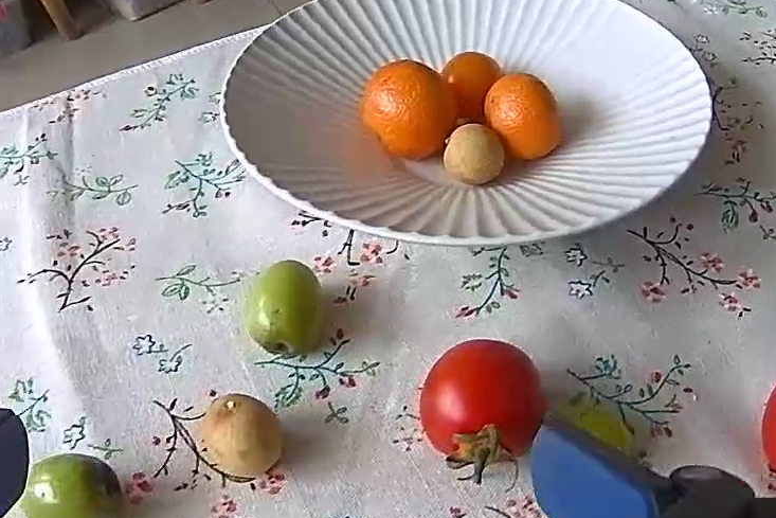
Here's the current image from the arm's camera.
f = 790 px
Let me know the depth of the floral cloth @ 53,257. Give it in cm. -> About 33.5 cm from the camera.
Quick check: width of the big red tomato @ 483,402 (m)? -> Roughly 0.038 m.
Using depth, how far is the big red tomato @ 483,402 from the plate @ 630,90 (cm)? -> Estimated: 18.1 cm.
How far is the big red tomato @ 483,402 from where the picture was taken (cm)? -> The depth is 22.0 cm.
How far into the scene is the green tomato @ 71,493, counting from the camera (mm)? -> That's 226 mm.
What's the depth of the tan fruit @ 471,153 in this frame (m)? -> 0.307 m or so.
